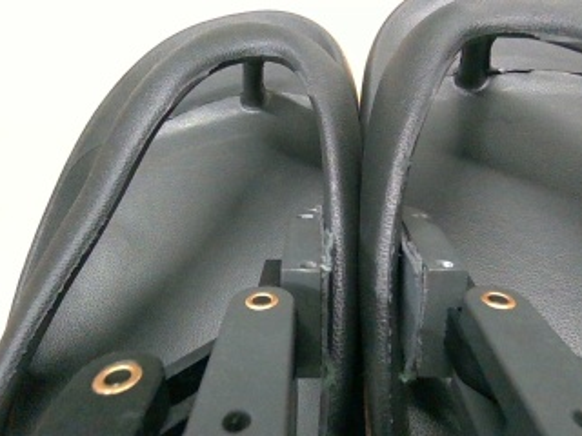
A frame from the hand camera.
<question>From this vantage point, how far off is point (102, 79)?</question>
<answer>0.254 m</answer>
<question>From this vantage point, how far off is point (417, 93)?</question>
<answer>0.082 m</answer>
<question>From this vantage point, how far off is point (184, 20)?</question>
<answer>0.257 m</answer>
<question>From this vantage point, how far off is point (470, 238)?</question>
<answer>0.115 m</answer>
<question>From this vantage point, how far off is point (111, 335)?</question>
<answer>0.130 m</answer>
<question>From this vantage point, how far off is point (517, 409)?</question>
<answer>0.048 m</answer>
